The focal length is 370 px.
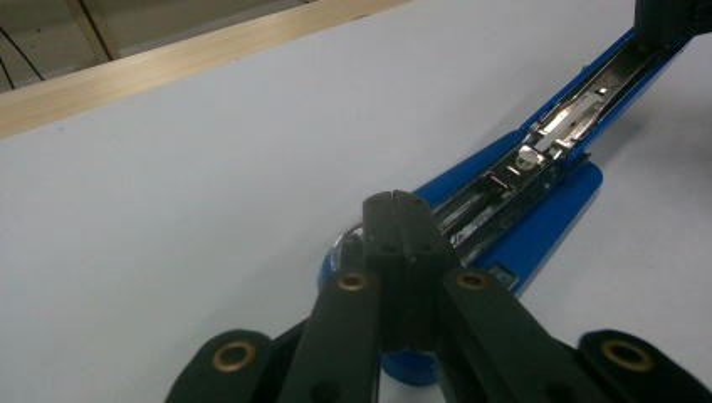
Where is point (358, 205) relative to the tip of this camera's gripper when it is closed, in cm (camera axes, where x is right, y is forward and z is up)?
(-0.9, 5.0, 0.6)

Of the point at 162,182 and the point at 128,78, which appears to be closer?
the point at 162,182

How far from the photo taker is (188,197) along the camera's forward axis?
0.538 feet

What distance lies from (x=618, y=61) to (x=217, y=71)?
0.227m

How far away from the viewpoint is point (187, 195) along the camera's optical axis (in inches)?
6.48

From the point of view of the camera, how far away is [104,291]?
0.436 feet

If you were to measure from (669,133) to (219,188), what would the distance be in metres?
0.243

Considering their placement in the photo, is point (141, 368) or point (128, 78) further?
point (128, 78)

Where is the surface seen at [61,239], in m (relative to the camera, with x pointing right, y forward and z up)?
(-0.120, 0.147, -0.015)

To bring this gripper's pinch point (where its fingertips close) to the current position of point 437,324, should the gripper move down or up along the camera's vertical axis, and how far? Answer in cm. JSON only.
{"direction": "down", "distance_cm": 1.8}

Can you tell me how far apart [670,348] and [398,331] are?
0.354 feet

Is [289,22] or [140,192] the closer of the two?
[140,192]

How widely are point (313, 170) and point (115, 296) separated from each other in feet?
0.311

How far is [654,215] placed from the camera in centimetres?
16.2

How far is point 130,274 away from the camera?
13.8 centimetres

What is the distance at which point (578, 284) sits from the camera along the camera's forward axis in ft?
0.453

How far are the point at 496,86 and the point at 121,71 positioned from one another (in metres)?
0.274

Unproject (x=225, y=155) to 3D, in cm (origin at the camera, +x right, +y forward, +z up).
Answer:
(-6.6, 18.3, 2.3)

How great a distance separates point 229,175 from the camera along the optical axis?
174 millimetres

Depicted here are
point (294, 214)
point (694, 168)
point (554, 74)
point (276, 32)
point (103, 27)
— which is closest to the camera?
point (294, 214)

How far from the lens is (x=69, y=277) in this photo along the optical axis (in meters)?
0.136

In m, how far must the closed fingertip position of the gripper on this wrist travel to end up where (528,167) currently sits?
0.064

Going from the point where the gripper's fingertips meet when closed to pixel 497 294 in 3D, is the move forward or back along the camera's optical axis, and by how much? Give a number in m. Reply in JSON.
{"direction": "back", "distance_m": 0.046}

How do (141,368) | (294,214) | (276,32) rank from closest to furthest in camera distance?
(141,368), (294,214), (276,32)

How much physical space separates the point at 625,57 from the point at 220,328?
217mm

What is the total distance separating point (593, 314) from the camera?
130mm

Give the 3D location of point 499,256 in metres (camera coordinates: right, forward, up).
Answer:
(0.052, 0.132, -0.020)
